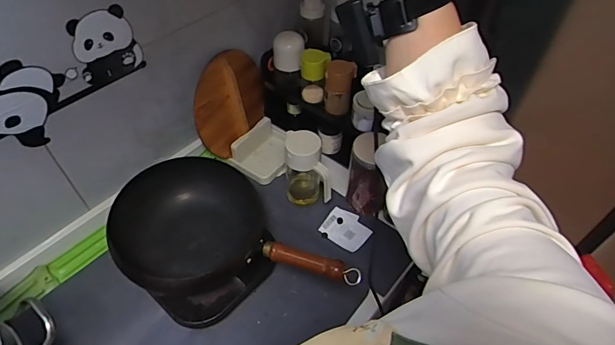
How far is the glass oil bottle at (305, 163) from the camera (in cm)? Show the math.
Endpoints: (304, 129), (308, 205)
Real size: about 17.1 cm
Size in the image = sqrt((308 - 304)^2 + (205 - 129)^2) = 76 px
Focal length: about 400 px
Distance from the camera = focal length * real size / size in the image = 400 * 17.1 / 76 = 90.0 cm
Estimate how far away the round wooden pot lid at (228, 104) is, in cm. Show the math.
Endpoints: (228, 49), (228, 158)
Real size: about 26.8 cm
Size in the image = 158 - 49 = 109 px
Distance from the camera = focal length * real size / size in the image = 400 * 26.8 / 109 = 98.3 cm
